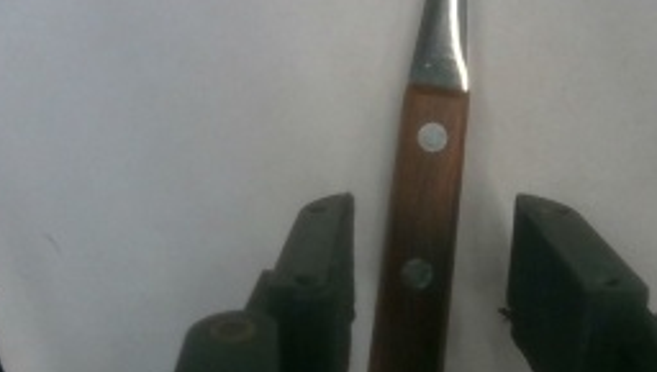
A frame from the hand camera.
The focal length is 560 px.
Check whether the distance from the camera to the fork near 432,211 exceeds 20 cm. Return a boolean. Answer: false
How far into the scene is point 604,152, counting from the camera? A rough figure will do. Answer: approx. 11 cm
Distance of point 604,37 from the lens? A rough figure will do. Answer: approx. 11 cm
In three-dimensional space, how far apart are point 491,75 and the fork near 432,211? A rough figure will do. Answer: approx. 3 cm
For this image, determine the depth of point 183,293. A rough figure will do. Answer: approx. 13 cm
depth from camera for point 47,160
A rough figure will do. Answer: approx. 13 cm
